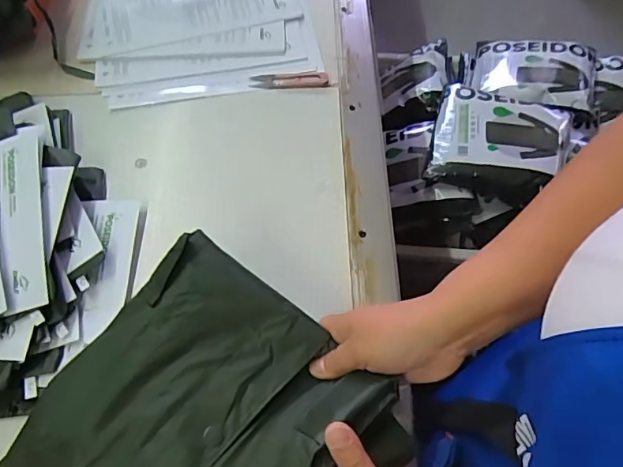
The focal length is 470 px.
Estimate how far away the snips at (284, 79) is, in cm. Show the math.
Edge pixels: (250, 83), (329, 79)
Real span ≈ 10.3 cm
Span in pixels = sqrt((329 - 250)^2 + (83 - 79)^2) = 79 px
Distance = focal length * real span / span in pixels = 470 * 10.3 / 79 = 61.3 cm
